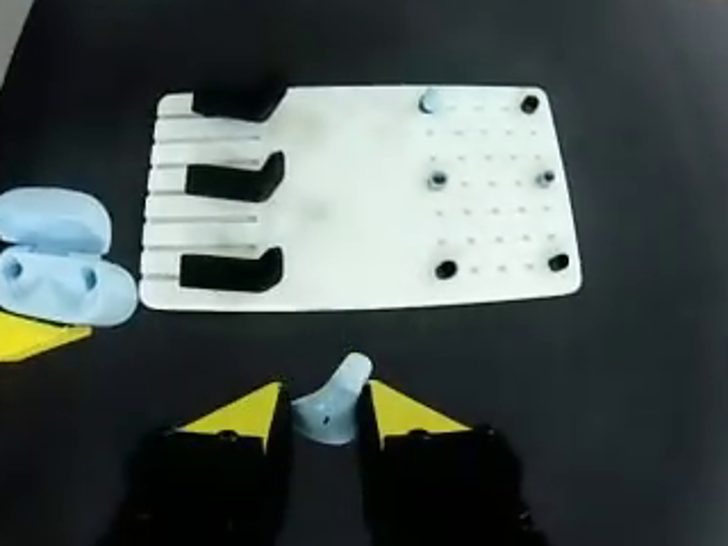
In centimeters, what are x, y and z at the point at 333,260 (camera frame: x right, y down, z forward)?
(-1.9, -0.8, 30.3)

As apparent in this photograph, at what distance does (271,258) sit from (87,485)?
0.209 m

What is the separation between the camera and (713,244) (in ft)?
1.063

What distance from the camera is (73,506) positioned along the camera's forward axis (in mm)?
264

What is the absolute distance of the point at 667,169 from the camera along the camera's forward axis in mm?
334

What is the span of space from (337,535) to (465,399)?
0.120 metres

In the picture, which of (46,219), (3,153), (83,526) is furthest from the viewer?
(3,153)

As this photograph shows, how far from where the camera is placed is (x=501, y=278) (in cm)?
30.6

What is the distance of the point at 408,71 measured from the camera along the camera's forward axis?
0.339 m

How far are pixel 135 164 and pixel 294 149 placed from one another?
12.0 cm

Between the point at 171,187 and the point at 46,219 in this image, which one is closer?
the point at 46,219

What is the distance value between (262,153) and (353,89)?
0.081 metres

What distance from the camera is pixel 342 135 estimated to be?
0.320 metres

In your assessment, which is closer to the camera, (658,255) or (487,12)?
(658,255)

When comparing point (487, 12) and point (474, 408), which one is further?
point (487, 12)

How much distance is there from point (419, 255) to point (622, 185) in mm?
174

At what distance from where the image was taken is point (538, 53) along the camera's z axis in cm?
34.9

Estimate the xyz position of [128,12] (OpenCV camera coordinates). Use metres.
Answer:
(-0.209, -0.226, 0.343)

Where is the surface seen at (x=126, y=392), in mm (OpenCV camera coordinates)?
(-154, 83, 284)

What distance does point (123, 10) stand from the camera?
344mm

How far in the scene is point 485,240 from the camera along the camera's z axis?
1.019ft

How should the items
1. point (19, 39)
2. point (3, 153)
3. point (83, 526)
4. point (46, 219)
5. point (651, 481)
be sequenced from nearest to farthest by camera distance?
point (46, 219), point (83, 526), point (651, 481), point (3, 153), point (19, 39)

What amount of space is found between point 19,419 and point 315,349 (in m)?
0.227
